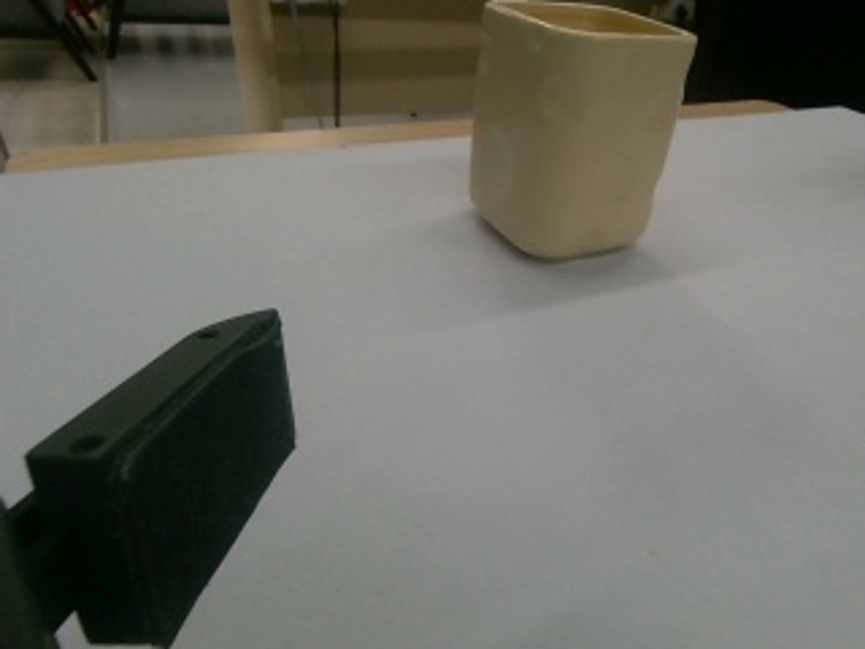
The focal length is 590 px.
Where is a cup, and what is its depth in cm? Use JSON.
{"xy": [579, 77], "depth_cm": 24.6}
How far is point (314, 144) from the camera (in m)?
0.46
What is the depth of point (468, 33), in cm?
158.0
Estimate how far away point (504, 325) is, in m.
0.26
